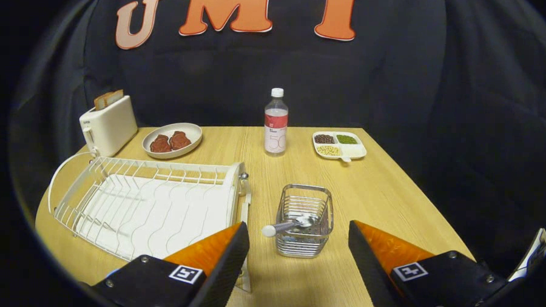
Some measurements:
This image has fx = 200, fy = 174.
<question>In this picture, how far from the camera is the surface at column 276, row 189, in centimetres? Round it.</question>
<answer>about 40 cm</answer>
<question>In this picture, how far from the camera is the wooden table located at column 388, row 192, in centimetres? Round it.</question>
<answer>about 39 cm</answer>
<question>In this picture, how far from the camera is the surface at column 240, row 134, in centimetres? Round it.</question>
<answer>about 64 cm</answer>
<question>In this picture, how far from the camera is the surface at column 396, row 46, in centimetres? Round it.</question>
<answer>about 55 cm</answer>
<question>In this picture, how far from the camera is the white dish rack located at column 145, row 207, in centimetres? Round it.</question>
<answer>about 32 cm</answer>
<question>In this picture, how far from the camera is the surface at column 296, row 62, in centimetres? Round it.</question>
<answer>about 63 cm</answer>
<question>What is the depth value of the surface at column 418, row 215, in centimetres? Round it.</question>
<answer>about 31 cm</answer>
<question>Find the depth of the surface at column 418, row 105. Answer in centimetres. Round it.</question>
<answer>about 65 cm</answer>
